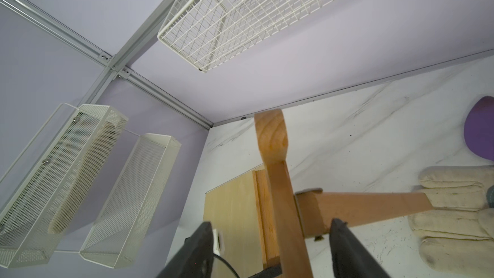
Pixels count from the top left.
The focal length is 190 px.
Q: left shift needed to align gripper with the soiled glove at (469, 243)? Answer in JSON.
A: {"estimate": false}
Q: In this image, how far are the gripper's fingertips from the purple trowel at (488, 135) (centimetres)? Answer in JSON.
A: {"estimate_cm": 40.7}
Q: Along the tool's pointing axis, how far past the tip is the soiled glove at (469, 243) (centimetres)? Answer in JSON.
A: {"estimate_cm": 10.4}
